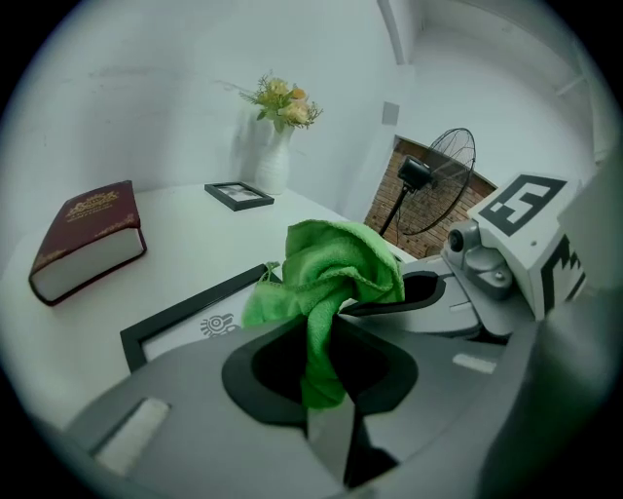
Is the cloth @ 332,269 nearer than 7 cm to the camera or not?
no
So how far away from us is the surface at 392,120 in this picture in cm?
103
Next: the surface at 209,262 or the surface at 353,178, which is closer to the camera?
surface at 209,262
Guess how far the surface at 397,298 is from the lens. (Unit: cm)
9
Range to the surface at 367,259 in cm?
9
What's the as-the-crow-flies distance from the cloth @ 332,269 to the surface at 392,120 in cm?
170
